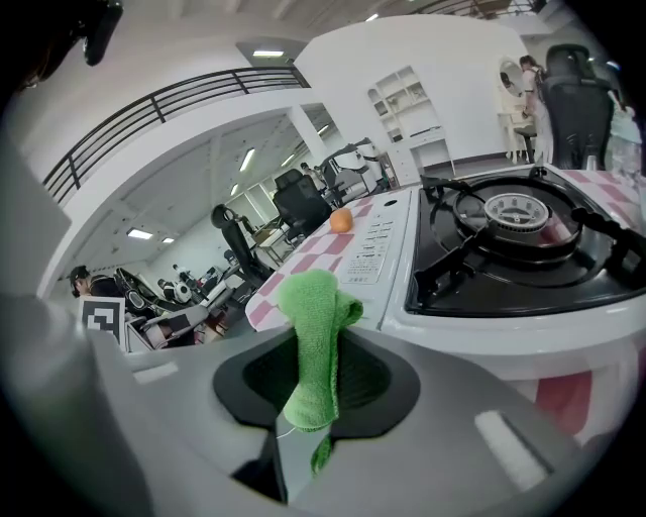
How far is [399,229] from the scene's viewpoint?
161 millimetres

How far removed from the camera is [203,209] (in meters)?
4.698

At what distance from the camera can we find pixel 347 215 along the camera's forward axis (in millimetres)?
411

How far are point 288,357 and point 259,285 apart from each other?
1.118m

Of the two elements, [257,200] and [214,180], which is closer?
[214,180]

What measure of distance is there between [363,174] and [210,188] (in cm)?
453.0

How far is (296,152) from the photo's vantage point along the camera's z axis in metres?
5.267

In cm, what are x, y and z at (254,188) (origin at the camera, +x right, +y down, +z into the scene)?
(-266.3, -249.9, 549.7)

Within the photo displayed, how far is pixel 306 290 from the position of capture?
0.264 ft

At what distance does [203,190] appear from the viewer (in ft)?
11.998

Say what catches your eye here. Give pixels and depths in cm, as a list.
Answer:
- green cloth [315, 342]: 7.8 cm
- stove [388, 243]: 15.3 cm

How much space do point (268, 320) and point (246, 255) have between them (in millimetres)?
975

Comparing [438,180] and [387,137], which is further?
[387,137]

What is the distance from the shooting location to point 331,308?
3.12 inches

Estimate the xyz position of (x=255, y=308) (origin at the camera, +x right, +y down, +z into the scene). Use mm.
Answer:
(-173, 151, 366)

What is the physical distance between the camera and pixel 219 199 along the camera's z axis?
485.8cm

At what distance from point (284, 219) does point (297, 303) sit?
230.6 cm

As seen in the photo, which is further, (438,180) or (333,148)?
(333,148)
